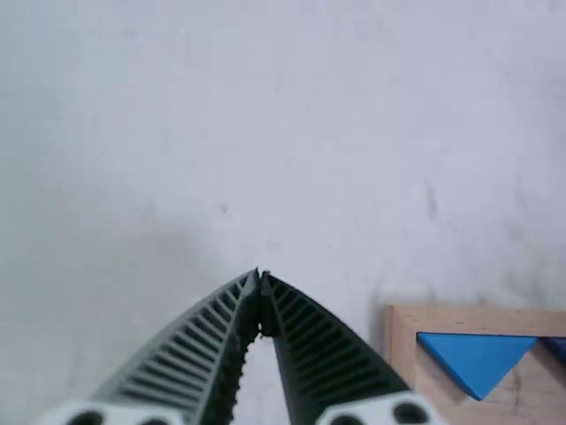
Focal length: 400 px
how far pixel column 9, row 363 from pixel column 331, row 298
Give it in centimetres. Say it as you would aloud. Thirteen centimetres.
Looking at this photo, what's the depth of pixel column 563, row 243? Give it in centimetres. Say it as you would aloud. Seventeen centimetres.
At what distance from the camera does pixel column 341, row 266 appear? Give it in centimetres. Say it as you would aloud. Seventeen centimetres.
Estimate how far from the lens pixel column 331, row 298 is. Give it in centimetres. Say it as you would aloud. Sixteen centimetres.
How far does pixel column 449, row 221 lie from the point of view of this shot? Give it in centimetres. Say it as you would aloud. Seventeen centimetres.
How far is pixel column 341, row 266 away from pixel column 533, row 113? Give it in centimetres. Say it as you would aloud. Eleven centimetres.
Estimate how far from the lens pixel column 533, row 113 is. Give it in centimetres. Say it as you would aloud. Eighteen centimetres.
